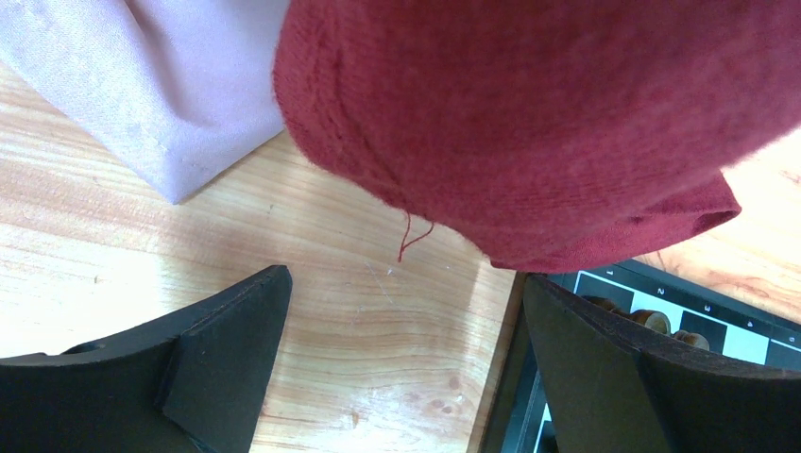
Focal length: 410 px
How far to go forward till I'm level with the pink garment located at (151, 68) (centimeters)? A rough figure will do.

~3 cm

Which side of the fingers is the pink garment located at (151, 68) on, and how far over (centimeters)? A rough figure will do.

8 cm to the left

